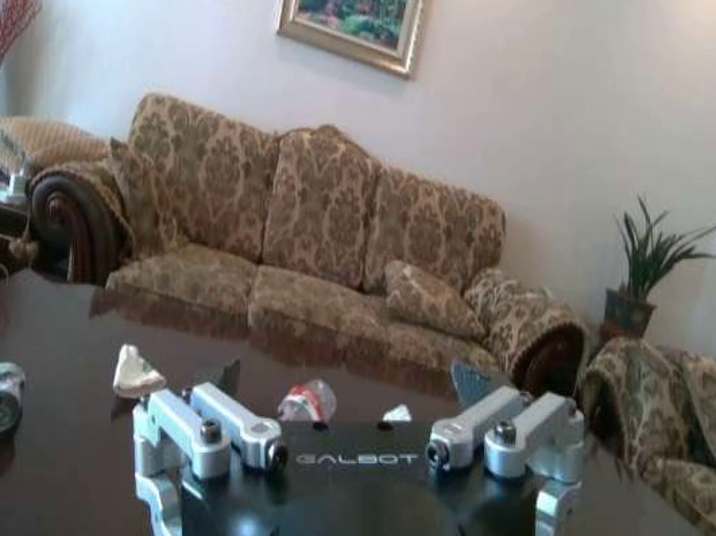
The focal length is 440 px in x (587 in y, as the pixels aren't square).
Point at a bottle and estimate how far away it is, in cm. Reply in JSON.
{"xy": [310, 402], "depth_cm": 86.6}
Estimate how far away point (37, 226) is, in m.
1.649
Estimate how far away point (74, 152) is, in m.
2.059
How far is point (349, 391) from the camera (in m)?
1.113
